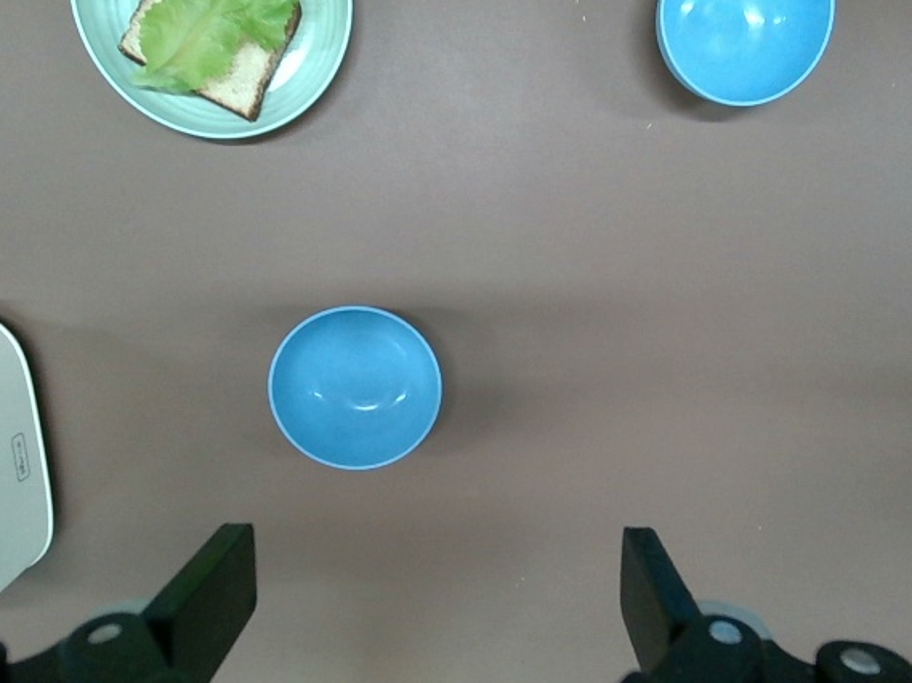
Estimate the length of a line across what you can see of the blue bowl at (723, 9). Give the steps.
Real size ≈ 12.9 cm
Opposite edges: (657, 9), (834, 9)
Size in the image = 834 − 657 = 177 px
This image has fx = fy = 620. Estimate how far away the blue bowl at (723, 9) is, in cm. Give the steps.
Distance = focal length × real size / size in the image = 620 × 12.9 / 177 = 45.2 cm
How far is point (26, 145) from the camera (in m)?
0.48
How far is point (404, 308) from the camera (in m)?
0.53
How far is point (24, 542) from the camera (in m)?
0.50
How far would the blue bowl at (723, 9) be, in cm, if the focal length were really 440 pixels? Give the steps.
Distance = focal length × real size / size in the image = 440 × 12.9 / 177 = 32.1 cm
